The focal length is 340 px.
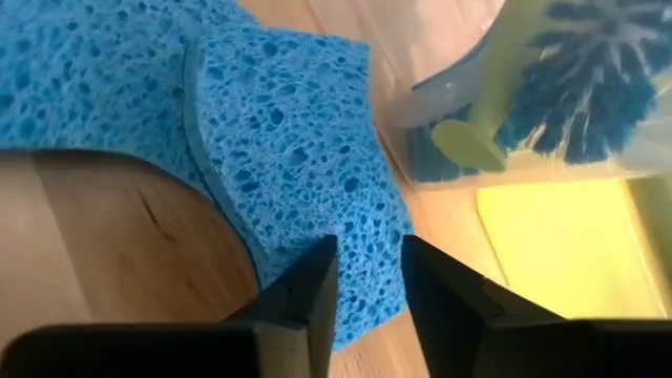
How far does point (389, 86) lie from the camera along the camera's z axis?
0.160 meters

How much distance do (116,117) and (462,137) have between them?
114mm

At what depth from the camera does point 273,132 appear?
0.339 feet

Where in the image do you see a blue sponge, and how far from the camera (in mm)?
[305,158], 107 mm

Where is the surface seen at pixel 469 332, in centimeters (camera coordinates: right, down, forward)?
(2.3, 2.6, 6.2)

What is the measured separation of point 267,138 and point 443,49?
12.7cm

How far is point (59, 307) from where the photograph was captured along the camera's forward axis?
0.299 ft

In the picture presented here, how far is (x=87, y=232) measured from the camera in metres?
0.096

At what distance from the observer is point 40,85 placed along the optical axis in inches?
3.37

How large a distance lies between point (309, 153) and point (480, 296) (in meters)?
0.064

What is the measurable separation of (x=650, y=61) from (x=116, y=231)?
0.512ft

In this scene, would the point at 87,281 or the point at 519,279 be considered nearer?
the point at 87,281

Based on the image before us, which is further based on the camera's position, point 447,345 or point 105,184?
point 105,184

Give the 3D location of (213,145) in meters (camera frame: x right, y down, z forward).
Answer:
(-0.037, -0.012, 0.097)

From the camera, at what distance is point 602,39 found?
0.310ft

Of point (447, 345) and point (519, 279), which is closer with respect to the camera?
point (447, 345)

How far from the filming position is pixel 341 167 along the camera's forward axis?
4.40 inches

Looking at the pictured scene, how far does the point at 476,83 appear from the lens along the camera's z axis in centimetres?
12.6
